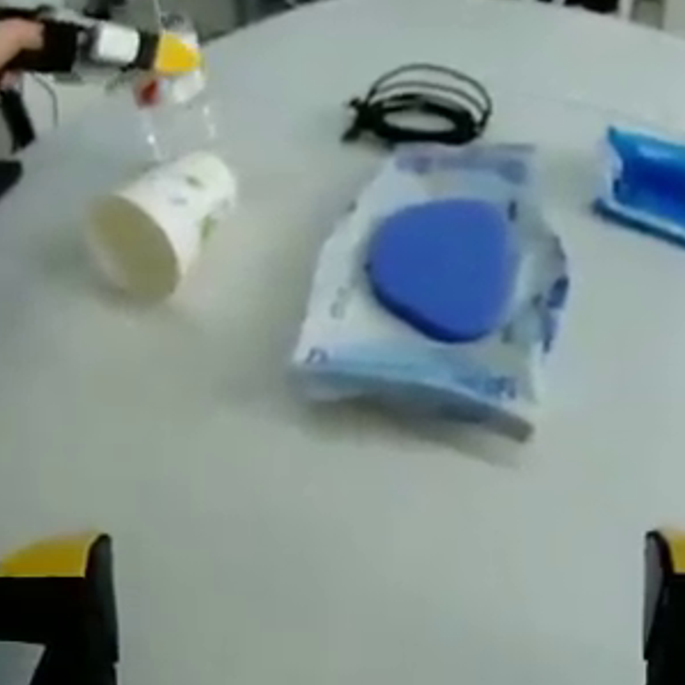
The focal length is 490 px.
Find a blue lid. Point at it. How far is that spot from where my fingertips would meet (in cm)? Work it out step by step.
Where the fingertips would meet: pixel (415, 529), depth ≈ 12.8 cm
Blue lid: pixel (444, 281), depth ≈ 24.1 cm
Forward = object depth − fingertip depth = 24.1 − 12.8 = 11.3 cm
Right of the fingertips ≈ 2.4 cm
Down from the fingertips ≈ -8.0 cm
Straight-line distance = √(forward² + right² + down²) = √(11.3² + 2.4² + (-8.0)²) = 14.1 cm
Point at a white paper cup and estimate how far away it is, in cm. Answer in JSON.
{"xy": [157, 224], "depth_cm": 22.5}
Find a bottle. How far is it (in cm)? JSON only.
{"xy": [166, 104], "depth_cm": 32.2}
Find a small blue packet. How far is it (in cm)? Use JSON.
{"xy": [683, 189], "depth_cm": 27.8}
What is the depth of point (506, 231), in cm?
26.9
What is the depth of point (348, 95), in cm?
44.9
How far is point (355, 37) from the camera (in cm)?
61.3
